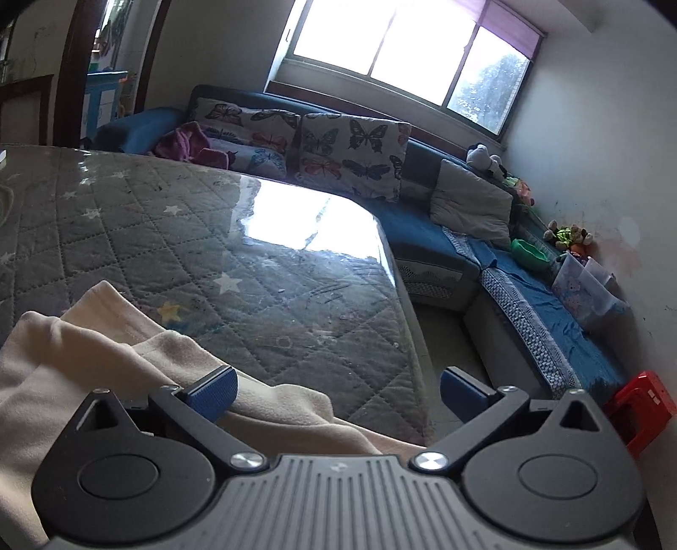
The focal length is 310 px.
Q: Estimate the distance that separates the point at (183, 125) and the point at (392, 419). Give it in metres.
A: 1.558
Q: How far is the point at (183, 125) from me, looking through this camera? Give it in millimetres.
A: 1211
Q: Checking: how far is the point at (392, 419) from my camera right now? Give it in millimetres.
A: 194
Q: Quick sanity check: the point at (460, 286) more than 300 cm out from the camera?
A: no
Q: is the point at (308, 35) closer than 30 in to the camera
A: no
